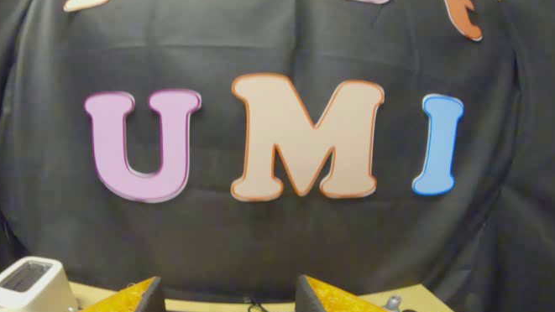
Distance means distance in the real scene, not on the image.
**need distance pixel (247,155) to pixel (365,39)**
Looks like 45.5 cm.

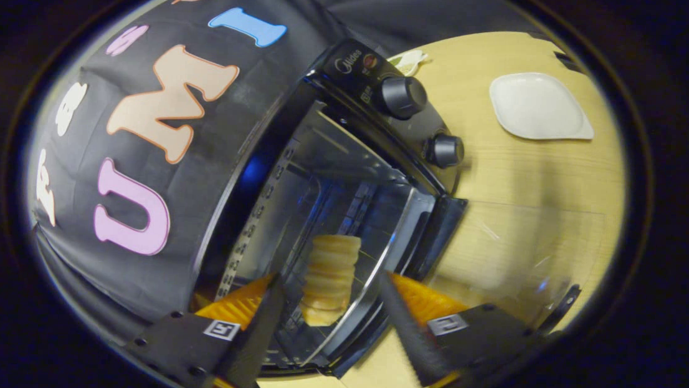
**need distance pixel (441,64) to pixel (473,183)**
Looks like 33.7 cm.

